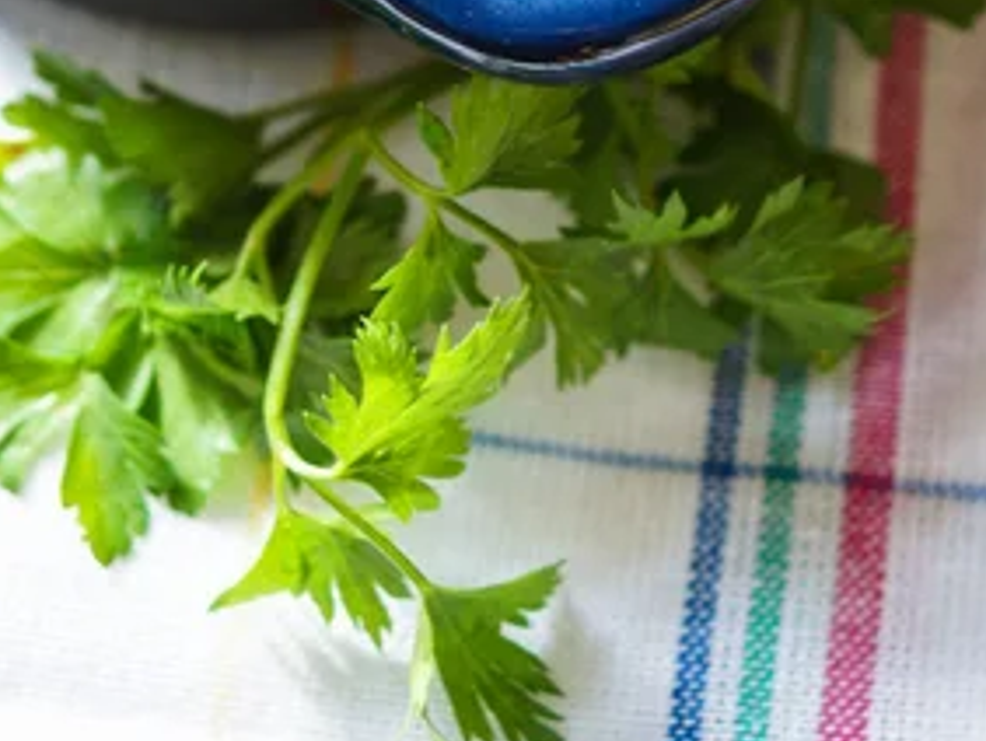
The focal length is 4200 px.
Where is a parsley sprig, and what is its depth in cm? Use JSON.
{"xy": [491, 200], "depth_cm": 44.8}
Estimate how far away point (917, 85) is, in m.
0.46
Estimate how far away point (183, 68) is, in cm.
45.8
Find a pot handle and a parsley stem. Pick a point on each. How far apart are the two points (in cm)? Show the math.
Pot handle: at (603, 12), depth ≈ 38.8 cm
Parsley stem: at (302, 302), depth ≈ 41.7 cm
Offset across the image ≈ 4.2 cm
Depth offset = 41.7 - 38.8 = 2.9 cm
Total distance = √(offset across the image² + depth offset²) = √(4.2² + 2.9²) = 5.1 cm
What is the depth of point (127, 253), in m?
0.43
